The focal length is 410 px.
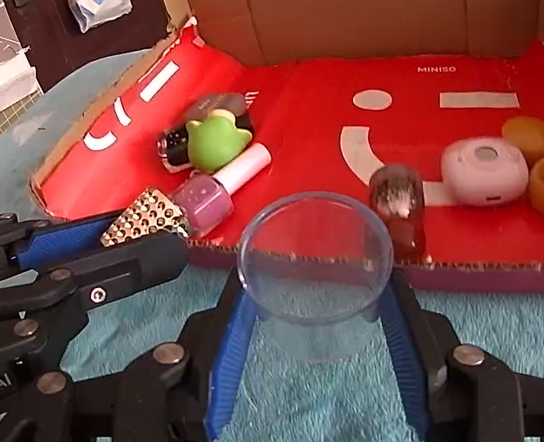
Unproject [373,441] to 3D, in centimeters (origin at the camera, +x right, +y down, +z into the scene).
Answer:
(3.9, 9.2, 14.6)

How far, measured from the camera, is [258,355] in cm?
19.1

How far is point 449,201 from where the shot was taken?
0.22 metres

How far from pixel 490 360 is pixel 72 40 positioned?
1235mm

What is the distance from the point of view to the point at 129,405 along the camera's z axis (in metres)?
0.07

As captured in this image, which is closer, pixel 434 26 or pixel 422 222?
pixel 422 222

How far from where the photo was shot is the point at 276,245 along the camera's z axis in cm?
12.3

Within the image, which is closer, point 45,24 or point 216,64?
point 216,64

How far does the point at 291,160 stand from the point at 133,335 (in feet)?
0.51

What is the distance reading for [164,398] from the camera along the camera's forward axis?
0.233 feet

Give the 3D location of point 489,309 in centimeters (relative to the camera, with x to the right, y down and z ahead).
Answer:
(10.2, 4.5, 17.0)

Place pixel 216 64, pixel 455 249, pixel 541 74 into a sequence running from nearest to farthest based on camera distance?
pixel 455 249 < pixel 541 74 < pixel 216 64

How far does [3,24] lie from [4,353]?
98.1 centimetres

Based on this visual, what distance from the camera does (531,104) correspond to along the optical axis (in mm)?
253

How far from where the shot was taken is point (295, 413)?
165 mm

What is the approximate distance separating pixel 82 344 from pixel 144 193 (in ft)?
0.42

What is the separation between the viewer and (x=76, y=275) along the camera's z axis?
113 mm

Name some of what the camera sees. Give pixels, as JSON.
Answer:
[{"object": "clear plastic cup", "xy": [315, 259]}]
